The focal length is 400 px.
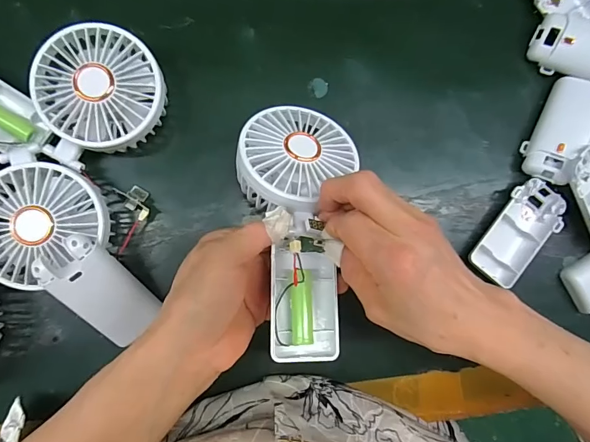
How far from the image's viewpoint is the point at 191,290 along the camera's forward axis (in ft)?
0.712

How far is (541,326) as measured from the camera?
0.751ft

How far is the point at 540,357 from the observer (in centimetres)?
21.7

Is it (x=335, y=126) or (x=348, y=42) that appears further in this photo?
(x=348, y=42)

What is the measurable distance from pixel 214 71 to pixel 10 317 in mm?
251

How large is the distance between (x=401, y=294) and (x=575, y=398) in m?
0.117

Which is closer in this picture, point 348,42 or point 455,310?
point 455,310

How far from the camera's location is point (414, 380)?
1.095ft

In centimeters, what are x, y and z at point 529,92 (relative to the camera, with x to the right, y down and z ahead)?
(21.6, -11.8, 36.3)

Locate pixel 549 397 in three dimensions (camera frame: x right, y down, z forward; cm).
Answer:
(14.4, 10.0, 22.0)

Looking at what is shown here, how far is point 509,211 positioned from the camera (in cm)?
34.3

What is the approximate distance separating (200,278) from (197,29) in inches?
8.85

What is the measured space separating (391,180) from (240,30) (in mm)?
179

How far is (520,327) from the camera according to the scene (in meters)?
0.224

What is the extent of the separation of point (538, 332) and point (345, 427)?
13.6 centimetres

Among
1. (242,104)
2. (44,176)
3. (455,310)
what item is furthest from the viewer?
(242,104)

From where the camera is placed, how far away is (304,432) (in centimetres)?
25.0

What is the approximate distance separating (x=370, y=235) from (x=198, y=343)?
4.43 inches

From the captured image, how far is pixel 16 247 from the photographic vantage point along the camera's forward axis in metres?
0.270

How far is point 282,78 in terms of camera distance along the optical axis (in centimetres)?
33.9

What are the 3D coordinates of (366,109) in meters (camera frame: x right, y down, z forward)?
(0.062, -0.096, 0.342)

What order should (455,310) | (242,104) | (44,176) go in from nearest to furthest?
(455,310) < (44,176) < (242,104)
